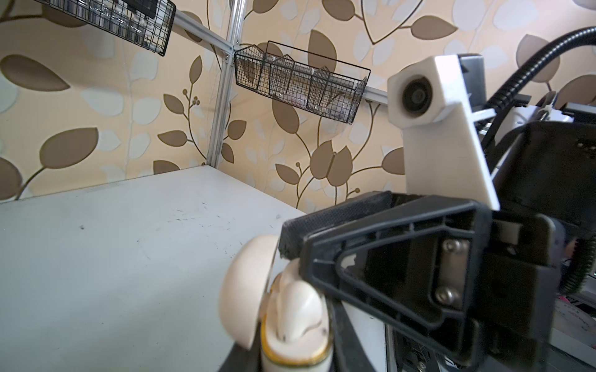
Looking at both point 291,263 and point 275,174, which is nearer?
point 291,263

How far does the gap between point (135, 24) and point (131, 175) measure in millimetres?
398

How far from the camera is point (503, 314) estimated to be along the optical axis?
0.287 ft

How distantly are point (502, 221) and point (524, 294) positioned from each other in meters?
0.03

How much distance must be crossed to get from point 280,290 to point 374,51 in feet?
2.36

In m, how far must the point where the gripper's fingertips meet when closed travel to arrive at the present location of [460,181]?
0.11

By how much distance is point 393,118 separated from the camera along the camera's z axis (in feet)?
0.43

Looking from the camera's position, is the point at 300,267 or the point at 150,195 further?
the point at 150,195

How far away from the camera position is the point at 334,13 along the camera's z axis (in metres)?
0.64

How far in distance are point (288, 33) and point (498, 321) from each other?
2.665ft

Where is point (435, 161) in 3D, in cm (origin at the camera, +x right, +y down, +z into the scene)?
(8.4, -1.3, 12.7)

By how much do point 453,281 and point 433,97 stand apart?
0.09m

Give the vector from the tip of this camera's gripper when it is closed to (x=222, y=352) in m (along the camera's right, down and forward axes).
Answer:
(-0.099, 0.158, 0.182)

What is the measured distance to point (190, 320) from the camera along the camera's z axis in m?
0.30

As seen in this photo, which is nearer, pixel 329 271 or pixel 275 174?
pixel 329 271

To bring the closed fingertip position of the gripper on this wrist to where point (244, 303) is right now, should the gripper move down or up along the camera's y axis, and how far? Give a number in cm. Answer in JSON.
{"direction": "up", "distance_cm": 1.7}

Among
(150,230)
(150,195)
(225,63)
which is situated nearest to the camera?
(150,230)

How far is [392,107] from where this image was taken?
13.0 centimetres

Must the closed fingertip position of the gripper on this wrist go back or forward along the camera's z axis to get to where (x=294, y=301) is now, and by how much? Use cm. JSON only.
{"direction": "back", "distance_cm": 2.8}

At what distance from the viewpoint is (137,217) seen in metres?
0.45

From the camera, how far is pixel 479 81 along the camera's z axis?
0.386 feet

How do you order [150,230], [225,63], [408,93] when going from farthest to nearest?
[225,63], [150,230], [408,93]

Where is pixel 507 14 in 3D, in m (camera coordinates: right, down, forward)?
(0.511, -0.392, 0.506)

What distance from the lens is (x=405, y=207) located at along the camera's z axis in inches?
3.83

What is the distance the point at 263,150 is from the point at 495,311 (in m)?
0.78

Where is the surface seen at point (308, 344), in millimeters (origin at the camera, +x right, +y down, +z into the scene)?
(3, 44, 61)

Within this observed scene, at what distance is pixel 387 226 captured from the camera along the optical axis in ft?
0.29
